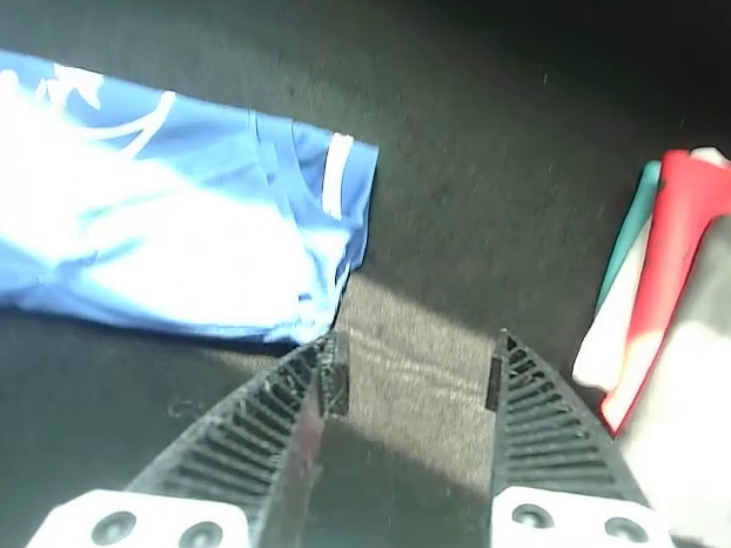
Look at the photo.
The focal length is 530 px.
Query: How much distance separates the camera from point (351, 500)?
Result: Approximately 11.9 in
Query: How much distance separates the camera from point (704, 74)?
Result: Approximately 13.0 in
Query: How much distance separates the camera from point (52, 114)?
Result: Approximately 12.2 in
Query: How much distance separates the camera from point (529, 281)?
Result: Approximately 12.4 in
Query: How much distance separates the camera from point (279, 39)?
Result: Approximately 12.6 in
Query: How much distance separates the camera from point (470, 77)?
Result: Approximately 12.7 in
